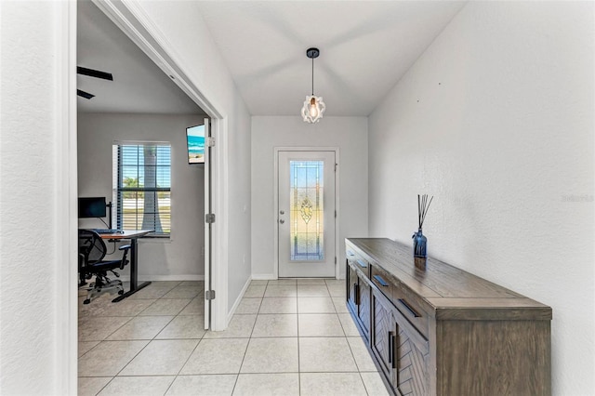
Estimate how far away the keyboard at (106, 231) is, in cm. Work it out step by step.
Endpoints: (93, 230), (120, 231)
Physical size ≈ 39.1 cm
Apparent size = √((120 - 93)² + (231 - 230)²) = 27 px
Focal length ≈ 260 px
Distance from the camera = focal length × physical size / apparent size = 260 × 39.1 / 27 = 376.5 cm
